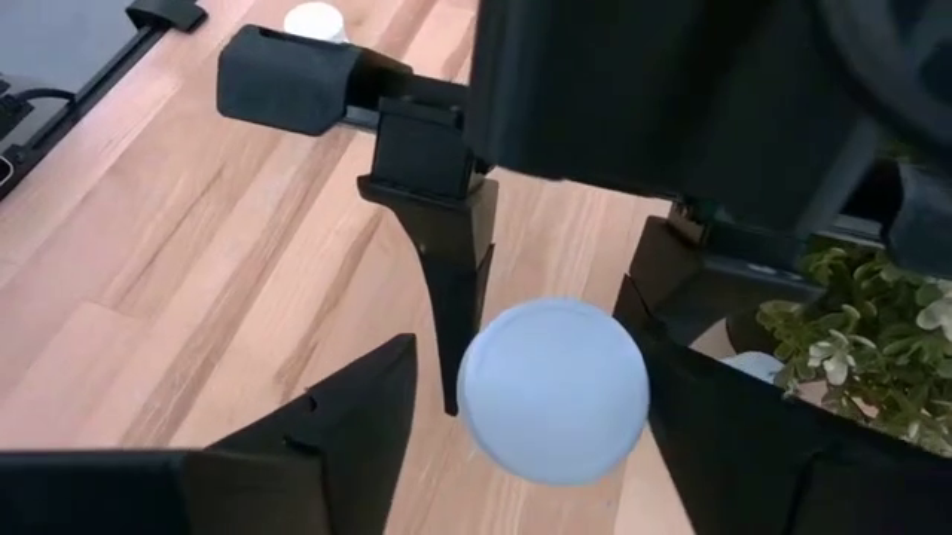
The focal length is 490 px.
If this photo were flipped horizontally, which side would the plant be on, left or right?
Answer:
Left.
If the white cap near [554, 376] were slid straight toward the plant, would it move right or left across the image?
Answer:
Right.
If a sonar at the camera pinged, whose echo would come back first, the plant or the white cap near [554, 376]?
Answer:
The white cap.
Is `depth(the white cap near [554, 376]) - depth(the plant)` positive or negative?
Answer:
Negative.
